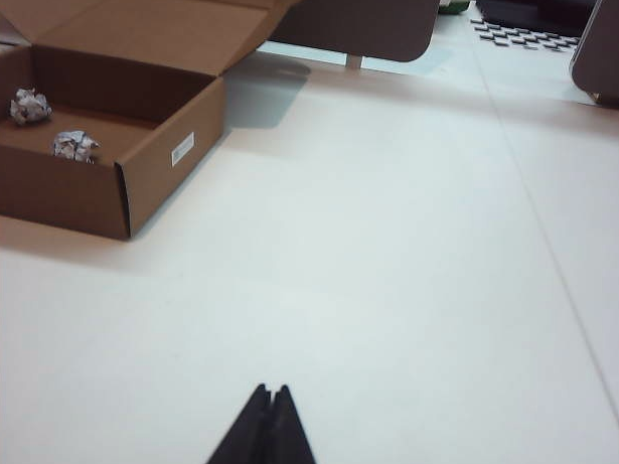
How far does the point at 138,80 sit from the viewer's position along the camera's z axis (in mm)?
452

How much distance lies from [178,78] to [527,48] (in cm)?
74.1

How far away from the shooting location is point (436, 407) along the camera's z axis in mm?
249

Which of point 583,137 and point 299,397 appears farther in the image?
point 583,137

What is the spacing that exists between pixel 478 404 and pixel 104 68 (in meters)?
0.437

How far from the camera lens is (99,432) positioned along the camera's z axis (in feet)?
0.720

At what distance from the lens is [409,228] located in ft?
1.237

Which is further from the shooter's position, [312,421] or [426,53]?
[426,53]

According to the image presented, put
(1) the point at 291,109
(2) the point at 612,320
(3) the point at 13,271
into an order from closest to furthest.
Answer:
(3) the point at 13,271
(2) the point at 612,320
(1) the point at 291,109

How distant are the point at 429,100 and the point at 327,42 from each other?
171 mm

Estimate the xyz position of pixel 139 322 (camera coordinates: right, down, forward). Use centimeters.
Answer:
(-10.0, 5.3, 27.3)

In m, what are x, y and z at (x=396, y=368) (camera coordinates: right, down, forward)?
(0.050, 0.079, 0.266)

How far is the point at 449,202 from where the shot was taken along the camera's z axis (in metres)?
0.415

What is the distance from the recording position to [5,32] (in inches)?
24.95

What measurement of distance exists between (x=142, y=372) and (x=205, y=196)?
17.0 cm

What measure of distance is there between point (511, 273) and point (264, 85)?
0.391 meters

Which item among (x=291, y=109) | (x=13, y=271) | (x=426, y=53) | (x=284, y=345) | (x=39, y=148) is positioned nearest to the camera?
(x=284, y=345)

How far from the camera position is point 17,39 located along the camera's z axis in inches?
24.23

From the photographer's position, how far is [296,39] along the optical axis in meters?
0.663

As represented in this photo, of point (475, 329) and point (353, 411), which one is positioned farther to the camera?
point (475, 329)

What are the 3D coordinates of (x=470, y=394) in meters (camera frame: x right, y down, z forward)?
(0.091, 0.091, 0.258)

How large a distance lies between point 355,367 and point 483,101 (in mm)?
499

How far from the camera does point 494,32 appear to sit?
0.958 meters
